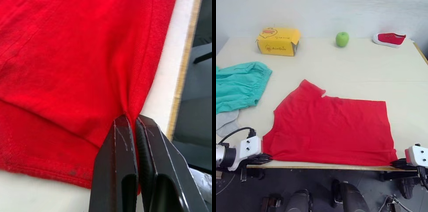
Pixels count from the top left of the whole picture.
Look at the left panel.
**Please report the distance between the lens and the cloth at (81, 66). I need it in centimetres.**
That's 11.7 centimetres.

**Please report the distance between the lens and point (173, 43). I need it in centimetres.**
That's 13.5 centimetres.

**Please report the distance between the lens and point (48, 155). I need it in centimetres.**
That's 9.5 centimetres.

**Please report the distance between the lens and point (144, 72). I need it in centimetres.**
That's 10.2 centimetres.

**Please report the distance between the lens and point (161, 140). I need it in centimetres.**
That's 6.9 centimetres.

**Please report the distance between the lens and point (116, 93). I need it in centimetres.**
That's 10.1 centimetres.

